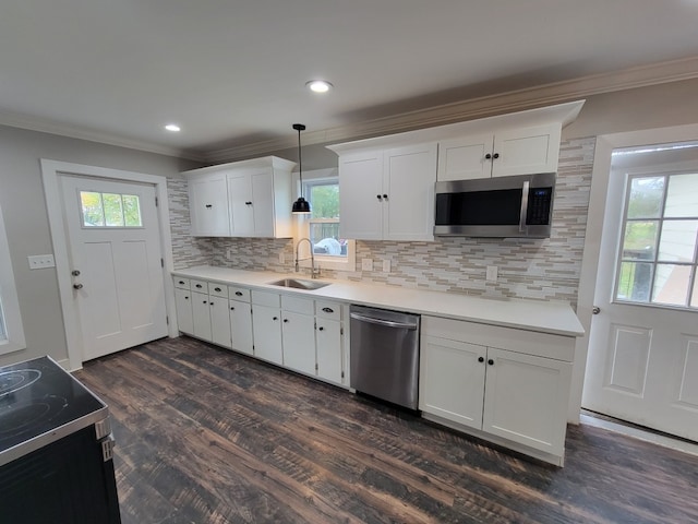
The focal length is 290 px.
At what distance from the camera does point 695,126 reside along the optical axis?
1744mm

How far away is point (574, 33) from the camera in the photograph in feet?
4.83

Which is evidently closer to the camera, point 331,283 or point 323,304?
point 323,304

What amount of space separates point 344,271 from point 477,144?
1714 millimetres

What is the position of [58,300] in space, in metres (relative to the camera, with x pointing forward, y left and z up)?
(2.90, 2.93, -0.39)

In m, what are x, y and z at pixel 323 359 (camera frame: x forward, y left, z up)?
(2.64, 0.24, -0.90)

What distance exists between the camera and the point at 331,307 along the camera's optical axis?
2.52 m

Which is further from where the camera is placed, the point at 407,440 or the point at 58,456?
the point at 407,440

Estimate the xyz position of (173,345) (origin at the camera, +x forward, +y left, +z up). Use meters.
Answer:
(3.62, 2.20, -1.05)

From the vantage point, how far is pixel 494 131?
2.00 m

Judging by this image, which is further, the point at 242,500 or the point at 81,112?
the point at 81,112

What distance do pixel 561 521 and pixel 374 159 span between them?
256 cm

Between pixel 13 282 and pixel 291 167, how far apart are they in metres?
2.79

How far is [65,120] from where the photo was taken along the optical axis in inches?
104

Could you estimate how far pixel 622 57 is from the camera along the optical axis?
1.68m

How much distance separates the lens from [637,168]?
199 centimetres

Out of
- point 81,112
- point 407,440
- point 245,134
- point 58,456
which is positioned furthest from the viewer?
point 245,134

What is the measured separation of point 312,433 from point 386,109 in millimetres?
2643

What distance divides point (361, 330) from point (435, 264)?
2.92ft

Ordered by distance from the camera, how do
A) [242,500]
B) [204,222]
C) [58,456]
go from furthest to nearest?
1. [204,222]
2. [242,500]
3. [58,456]

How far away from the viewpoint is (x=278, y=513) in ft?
5.00

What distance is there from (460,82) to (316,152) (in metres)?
1.61

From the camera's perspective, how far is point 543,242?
85.4 inches
